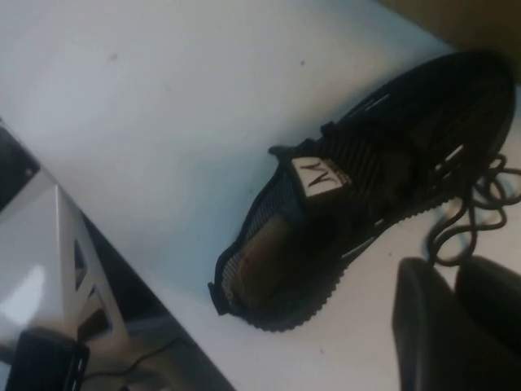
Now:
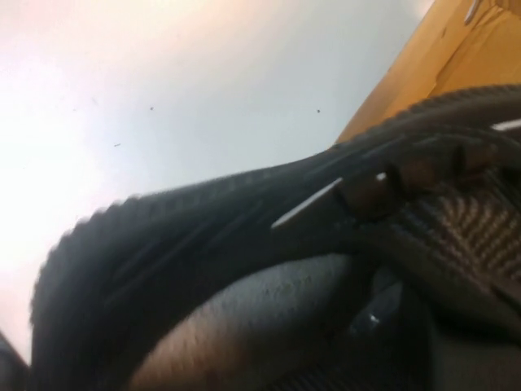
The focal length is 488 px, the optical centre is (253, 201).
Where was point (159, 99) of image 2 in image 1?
out of view
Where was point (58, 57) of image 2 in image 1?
out of view
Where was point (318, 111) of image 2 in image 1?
out of view
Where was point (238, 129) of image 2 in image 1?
out of view
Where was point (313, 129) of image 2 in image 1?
out of view
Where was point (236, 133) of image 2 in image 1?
out of view
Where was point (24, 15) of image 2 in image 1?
out of view
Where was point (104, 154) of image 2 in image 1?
out of view
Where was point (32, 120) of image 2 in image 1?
out of view
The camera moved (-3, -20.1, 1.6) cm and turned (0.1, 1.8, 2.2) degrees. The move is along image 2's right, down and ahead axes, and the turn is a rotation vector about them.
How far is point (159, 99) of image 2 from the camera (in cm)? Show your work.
In image 1: out of view, so can't triangulate
Depth ~ 50.6 cm
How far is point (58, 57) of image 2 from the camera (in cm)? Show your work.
In image 1: out of view, so can't triangulate
Depth ~ 55.7 cm
